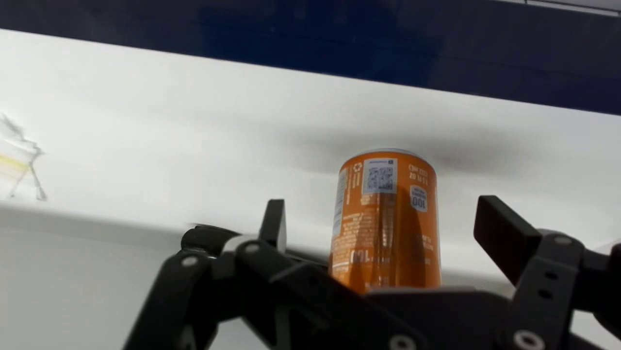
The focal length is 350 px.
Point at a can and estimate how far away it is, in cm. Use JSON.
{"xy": [385, 218], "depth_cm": 17.5}
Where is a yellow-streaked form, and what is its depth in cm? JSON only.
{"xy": [20, 161], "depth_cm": 26.5}
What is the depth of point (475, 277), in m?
0.357
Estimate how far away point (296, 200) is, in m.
0.265
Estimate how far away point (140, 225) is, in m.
0.360
